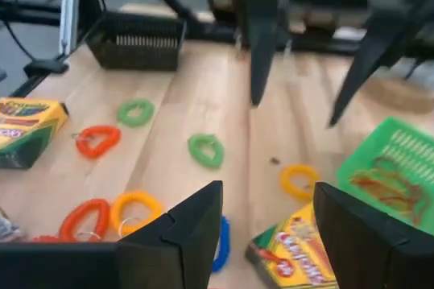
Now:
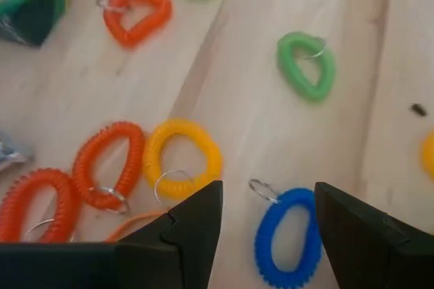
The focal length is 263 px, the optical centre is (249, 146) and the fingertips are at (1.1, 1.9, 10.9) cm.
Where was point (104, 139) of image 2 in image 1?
[80, 211]
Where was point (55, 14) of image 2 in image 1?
[42, 146]
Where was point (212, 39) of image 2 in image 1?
[147, 146]
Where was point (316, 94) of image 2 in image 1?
[213, 163]
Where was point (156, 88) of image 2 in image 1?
[114, 177]
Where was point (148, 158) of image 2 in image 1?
[113, 216]
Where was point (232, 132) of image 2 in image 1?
[166, 193]
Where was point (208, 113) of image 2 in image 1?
[150, 185]
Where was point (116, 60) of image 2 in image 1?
[85, 167]
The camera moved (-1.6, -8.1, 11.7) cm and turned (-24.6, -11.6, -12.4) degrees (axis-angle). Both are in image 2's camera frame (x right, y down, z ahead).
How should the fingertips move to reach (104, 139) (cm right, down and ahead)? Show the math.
In image 1: (80, 211)
Lens distortion: small
Corrected for the turn = (80, 211) rotated by (24.6, 11.6, 12.4) degrees = (149, 67)
Disparity in y = 67 - 139 = -72 px
Pixels from centre = 67 - 146 = -79 px
Depth = (focal length * move down - pixels from centre * move ahead) / disparity = (263 * (-8.1) - (-79) * 11.7) / (-72) = (-2130.3 - (-924.3)) / (-72) = -1206 / (-72) = 16.8 cm
Right of the camera = (x - centre x) * depth / focal length = (104 - 249) * 16.8 / 263 = -9.3 cm
Down from the camera = (y - centre y) * depth / focal length = (139 - 146) * 16.8 / 263 = -0.4 cm
Offset = (right, down, depth) - fingertips = (-9.3, -0.4, 16.8) - (1.1, 1.9, 10.9) = (-10.4, -2.3, 5.9) cm
Between the fingers? no
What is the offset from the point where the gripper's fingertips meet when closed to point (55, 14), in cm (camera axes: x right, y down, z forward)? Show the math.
In image 1: (42, 146)
Lens distortion: small
Corrected for the turn = (42, 146) rotated by (24.6, 11.6, 12.4) degrees = (115, -7)
Disparity in x = 115 - 55 = 60 px
Pixels from centre = 115 - 249 = -134 px
Depth = (focal length * move right - pixels from centre * move ahead) / disparity = (263 * (-1.6) - (-134) * 11.7) / 60 = (-420.8 - (-1567.8)) / 60 = 1147 / 60 = 19.1 cm
Right of the camera: about -14.3 cm
Down from the camera: about -9.7 cm
Offset = (right, down, depth) - fingertips = (-14.3, -9.7, 19.1) - (1.1, 1.9, 10.9) = (-15.4, -11.6, 8.2) cm
Between the fingers? no
